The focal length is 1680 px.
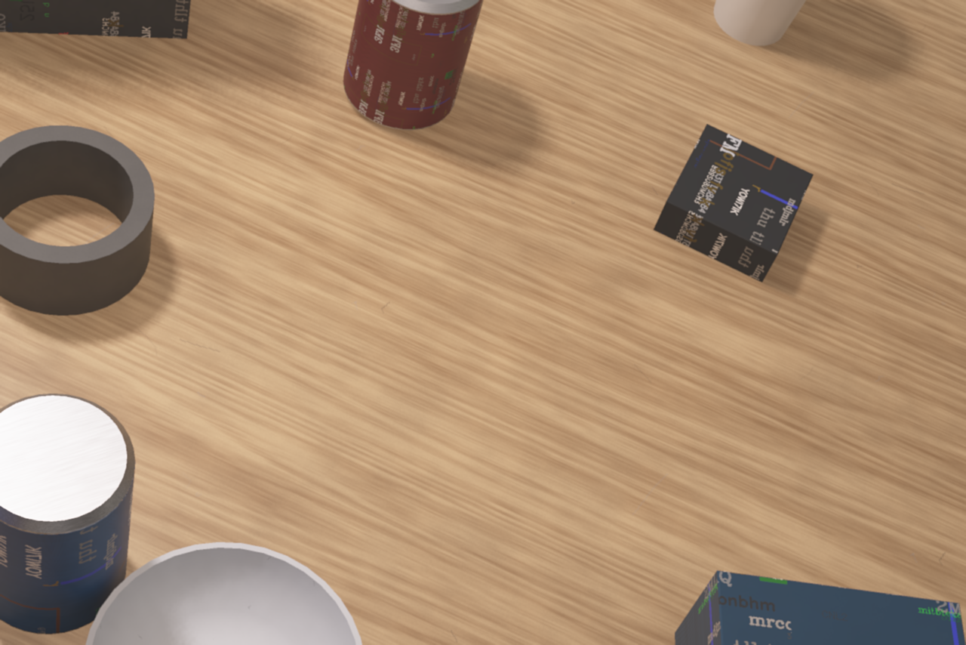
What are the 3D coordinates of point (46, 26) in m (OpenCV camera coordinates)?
(-0.274, -0.186, 1.052)

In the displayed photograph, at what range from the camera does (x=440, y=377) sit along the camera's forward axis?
38.03 inches

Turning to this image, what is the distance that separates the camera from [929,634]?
0.845 m

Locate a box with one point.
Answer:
(733, 202)

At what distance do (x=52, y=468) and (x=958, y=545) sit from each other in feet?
1.711

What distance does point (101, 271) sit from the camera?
3.006 feet

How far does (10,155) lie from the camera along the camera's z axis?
934mm

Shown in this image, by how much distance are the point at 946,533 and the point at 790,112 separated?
1.083 ft

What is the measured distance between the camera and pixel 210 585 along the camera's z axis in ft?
2.758

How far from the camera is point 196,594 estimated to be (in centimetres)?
83.9

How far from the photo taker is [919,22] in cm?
124.7

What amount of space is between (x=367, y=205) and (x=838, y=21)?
0.412 meters

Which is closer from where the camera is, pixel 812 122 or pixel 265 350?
pixel 265 350

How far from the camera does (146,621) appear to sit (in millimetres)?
825

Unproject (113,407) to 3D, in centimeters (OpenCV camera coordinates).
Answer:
(-20.0, 4.6, 90.9)

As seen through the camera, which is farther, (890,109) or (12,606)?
(890,109)

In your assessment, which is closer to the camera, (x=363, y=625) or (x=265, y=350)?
(x=363, y=625)

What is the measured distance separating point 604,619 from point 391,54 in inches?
14.35
